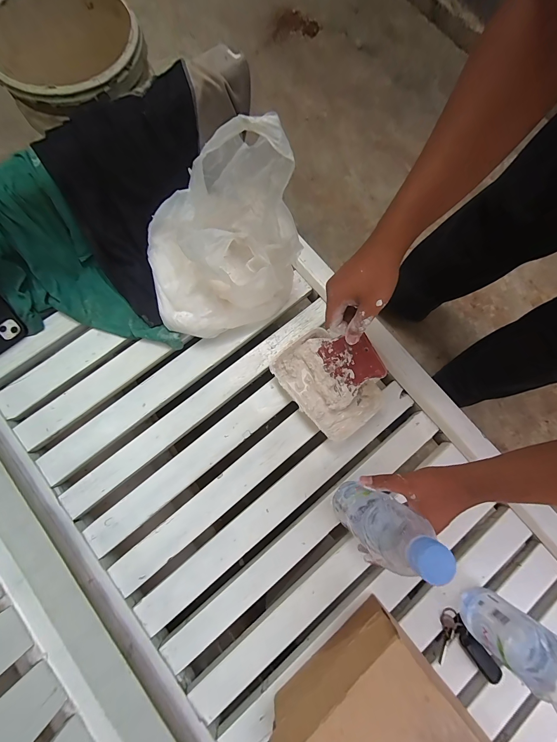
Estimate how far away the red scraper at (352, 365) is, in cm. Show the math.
Edge pixels: (325, 371), (376, 351)
True span ≈ 8.7 cm
Apparent span = sqrt((376 - 325)^2 + (371 - 351)^2) = 55 px
Focal length ≈ 300 px
Depth = focal length * true span / apparent span = 300 * 8.7 / 55 = 47.5 cm
